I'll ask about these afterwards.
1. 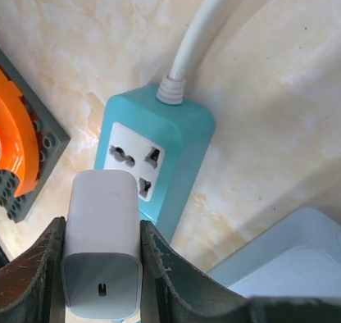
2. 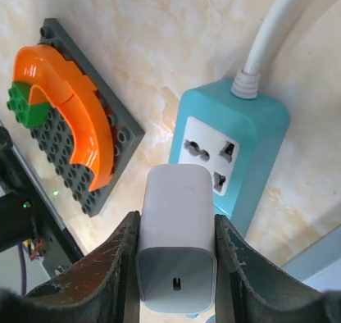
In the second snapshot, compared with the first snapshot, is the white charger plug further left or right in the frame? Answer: right
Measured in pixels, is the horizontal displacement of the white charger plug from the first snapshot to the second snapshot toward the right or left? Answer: right
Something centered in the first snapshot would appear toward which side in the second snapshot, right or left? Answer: right
